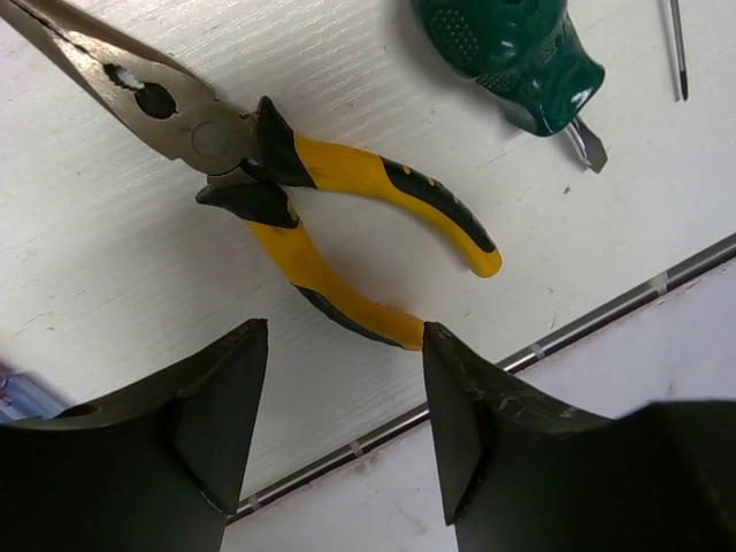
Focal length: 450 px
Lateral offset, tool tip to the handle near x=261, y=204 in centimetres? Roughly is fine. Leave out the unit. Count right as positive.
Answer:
-2
